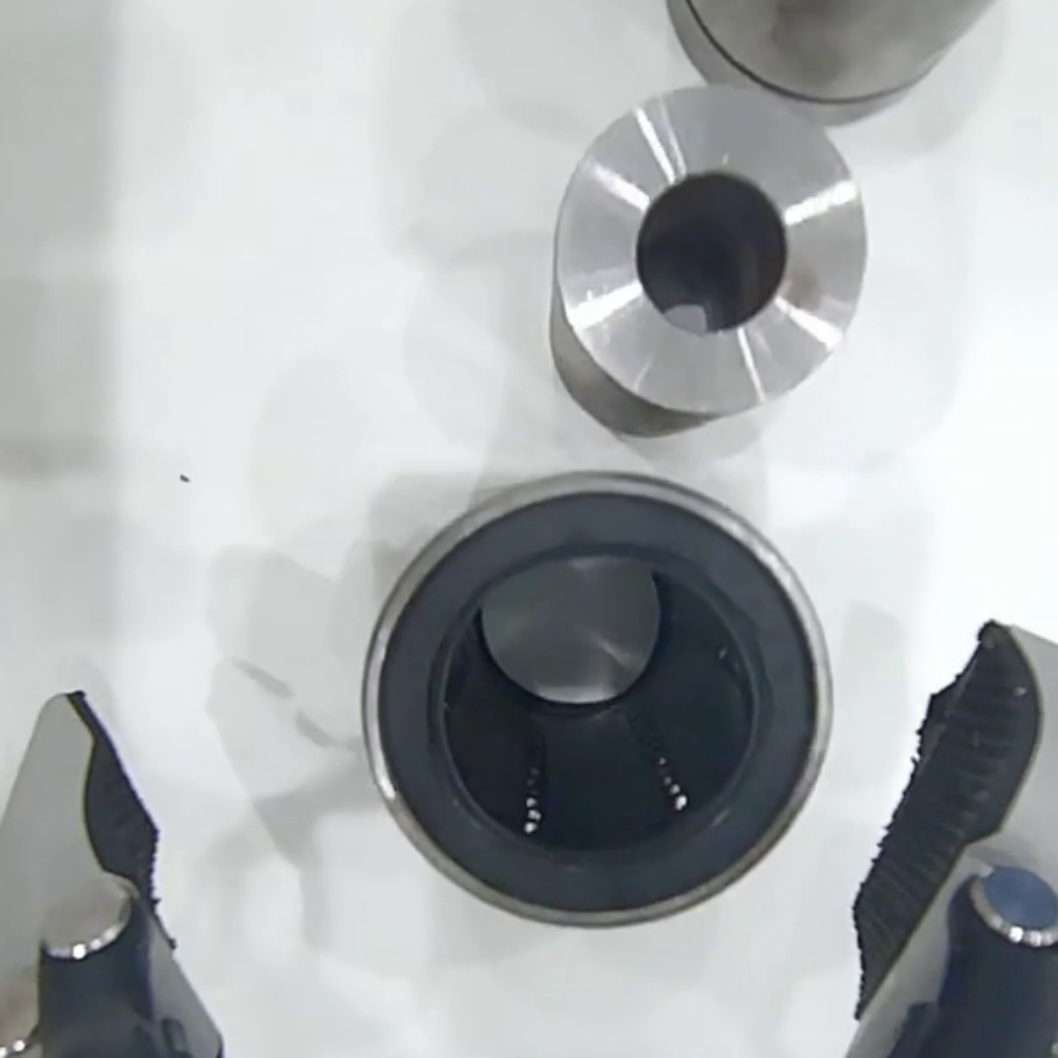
1. From this photo, how wide is the small bored bushing at (707,258)?
38 mm
2. Compute the depth of the small bored bushing at (707,258) in camera coordinates.
109 mm
